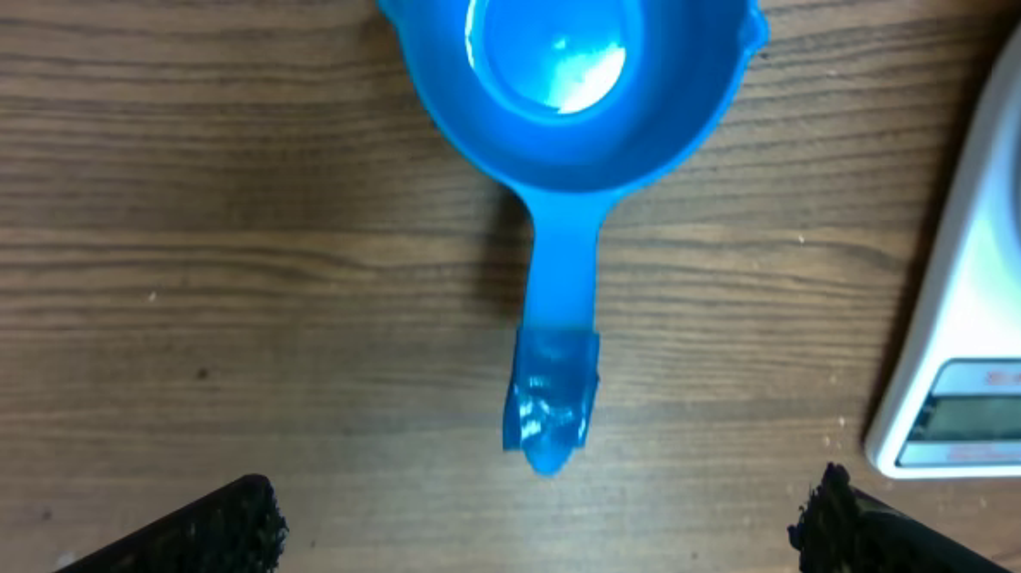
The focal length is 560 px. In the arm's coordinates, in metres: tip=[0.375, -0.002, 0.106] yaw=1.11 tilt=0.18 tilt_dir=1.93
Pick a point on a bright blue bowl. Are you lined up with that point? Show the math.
Bright blue bowl: pixel (575, 88)
Spot straight below the gripper: (522, 351)
Error right in the image ≈ 0.021 m
Error up in the image ≈ 0.073 m
Image right, in the arm's axes = (cos(yaw), sin(yaw)) = (cos(1.11), sin(1.11)) = (0.445, 0.896)
Image up, in the arm's axes = (-sin(yaw), cos(yaw)) = (-0.896, 0.445)
Move = error right × image right + error up × image up = 0.021 × (0.445, 0.896) + 0.073 × (-0.896, 0.445) = (-0.056, 0.051) m
Goal = tip + move = (0.375, -0.002) + (-0.056, 0.051) = (0.319, 0.049) m
Distance to move = √((-0.056)² + 0.051²) = 0.076 m
Lined up (within 0.02 m)? 0.076 ≥ 0.02, so no
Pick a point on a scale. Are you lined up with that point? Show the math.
Scale: pixel (989, 413)
Spot straight below the gripper: (522, 351)
Error right in the image ≈ 0.193 m
Error up in the image ≈ -0.049 m
Image right, in the arm's axes = (cos(yaw), sin(yaw)) = (cos(1.11), sin(1.11)) = (0.445, 0.896)
Image up, in the arm's axes = (-sin(yaw), cos(yaw)) = (-0.896, 0.445)
Move = error right × image right + error up × image up = 0.193 × (0.445, 0.896) + (-0.049) × (-0.896, 0.445) = (0.130, 0.151) m
Goal = tip + move = (0.375, -0.002) + (0.130, 0.151) = (0.505, 0.149) m
Distance to move = √(0.130² + 0.151²) = 0.199 m
Lined up (within 0.02 m)? 0.199 ≥ 0.02, so no
